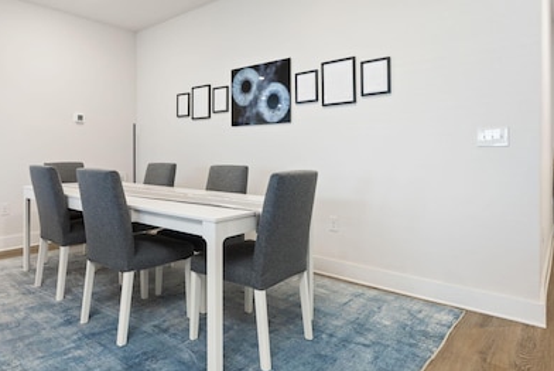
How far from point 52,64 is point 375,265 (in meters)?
3.89

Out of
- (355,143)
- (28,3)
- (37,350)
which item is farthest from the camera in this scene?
(28,3)

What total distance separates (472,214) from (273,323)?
1.46 m

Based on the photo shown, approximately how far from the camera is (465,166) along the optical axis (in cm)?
271

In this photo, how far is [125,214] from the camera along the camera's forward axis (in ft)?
6.47

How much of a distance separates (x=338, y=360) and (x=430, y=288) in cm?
116

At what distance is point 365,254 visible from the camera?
10.4 feet

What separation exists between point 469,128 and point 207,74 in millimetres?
2608

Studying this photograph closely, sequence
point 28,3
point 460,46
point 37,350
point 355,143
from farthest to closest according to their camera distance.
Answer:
point 28,3 > point 355,143 > point 460,46 > point 37,350

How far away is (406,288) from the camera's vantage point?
118 inches

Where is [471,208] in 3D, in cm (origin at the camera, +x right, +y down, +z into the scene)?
(123, 14, 272)

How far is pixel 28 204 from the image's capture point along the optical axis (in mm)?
3161

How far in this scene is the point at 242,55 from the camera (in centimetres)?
380

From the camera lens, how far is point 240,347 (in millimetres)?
2093

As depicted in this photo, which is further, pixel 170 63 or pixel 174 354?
pixel 170 63

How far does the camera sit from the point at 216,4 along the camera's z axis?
400cm

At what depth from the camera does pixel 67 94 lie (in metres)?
4.22

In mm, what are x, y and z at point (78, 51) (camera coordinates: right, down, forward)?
(-2349, -1576, 4286)

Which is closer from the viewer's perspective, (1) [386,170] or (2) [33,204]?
(1) [386,170]

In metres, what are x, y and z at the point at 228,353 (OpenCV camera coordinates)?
(-0.26, 0.83, 2.03)

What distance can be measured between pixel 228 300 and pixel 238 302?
0.24ft

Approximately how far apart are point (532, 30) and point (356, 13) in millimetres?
1161

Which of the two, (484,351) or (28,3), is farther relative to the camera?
(28,3)
